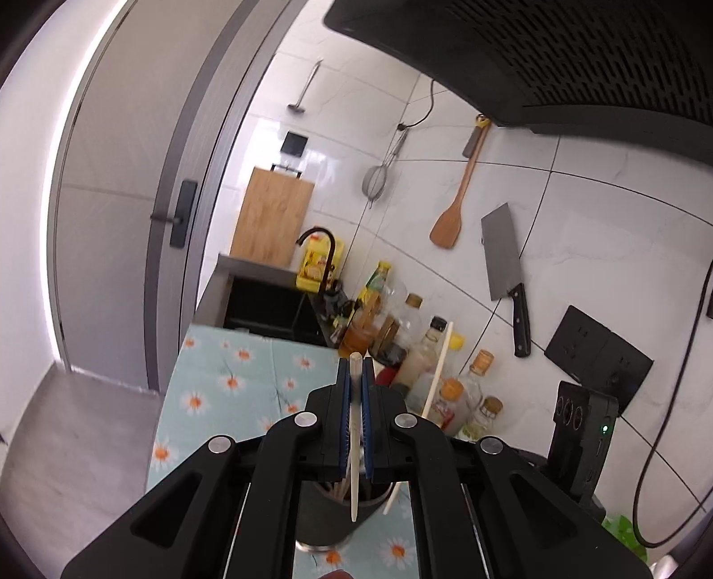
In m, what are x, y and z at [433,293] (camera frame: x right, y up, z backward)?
(0.186, -0.010, -0.649)

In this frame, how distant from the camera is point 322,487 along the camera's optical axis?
0.687ft

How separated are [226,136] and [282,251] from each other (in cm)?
53.1

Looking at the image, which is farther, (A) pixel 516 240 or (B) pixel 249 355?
(B) pixel 249 355

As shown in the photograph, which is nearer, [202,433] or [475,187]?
[202,433]

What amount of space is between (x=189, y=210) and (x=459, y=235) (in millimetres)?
980

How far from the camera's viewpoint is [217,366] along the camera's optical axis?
1.710ft

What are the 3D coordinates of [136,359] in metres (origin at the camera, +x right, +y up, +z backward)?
(-1.158, -0.360, -1.078)

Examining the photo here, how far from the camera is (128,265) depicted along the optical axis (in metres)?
0.912

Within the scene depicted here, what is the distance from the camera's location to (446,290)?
61.0 centimetres

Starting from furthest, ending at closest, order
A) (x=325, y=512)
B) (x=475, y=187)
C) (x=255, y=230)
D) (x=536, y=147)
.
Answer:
1. (x=255, y=230)
2. (x=475, y=187)
3. (x=536, y=147)
4. (x=325, y=512)

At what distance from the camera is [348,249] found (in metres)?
1.202

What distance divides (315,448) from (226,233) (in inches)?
43.80

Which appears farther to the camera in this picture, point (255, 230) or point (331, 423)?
point (255, 230)

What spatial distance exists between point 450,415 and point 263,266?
2.996 feet

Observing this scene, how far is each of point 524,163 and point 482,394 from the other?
465 millimetres

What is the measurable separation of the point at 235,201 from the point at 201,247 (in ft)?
0.793

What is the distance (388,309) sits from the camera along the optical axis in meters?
0.653

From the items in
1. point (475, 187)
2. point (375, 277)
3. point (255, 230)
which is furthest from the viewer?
point (255, 230)

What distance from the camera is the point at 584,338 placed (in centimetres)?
29.5

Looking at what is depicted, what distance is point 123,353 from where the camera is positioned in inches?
40.76

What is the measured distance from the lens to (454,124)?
68.3 cm

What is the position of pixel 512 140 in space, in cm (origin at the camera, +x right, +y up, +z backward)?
(34.7, 33.6, -48.2)
